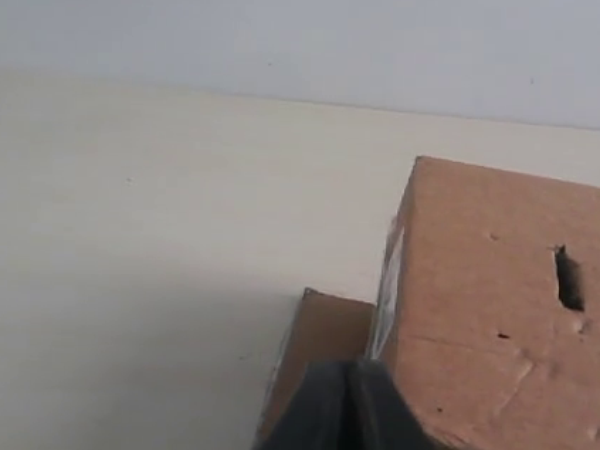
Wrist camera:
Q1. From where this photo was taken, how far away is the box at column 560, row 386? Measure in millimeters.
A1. Approx. 232 millimetres

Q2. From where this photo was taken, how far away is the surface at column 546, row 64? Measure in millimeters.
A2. Approx. 647 millimetres

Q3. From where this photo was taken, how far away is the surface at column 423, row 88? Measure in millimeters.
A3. Approx. 664 millimetres

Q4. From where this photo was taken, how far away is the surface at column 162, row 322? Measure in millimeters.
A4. Approx. 399 millimetres

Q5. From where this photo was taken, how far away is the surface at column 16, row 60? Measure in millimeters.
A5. Approx. 660 millimetres

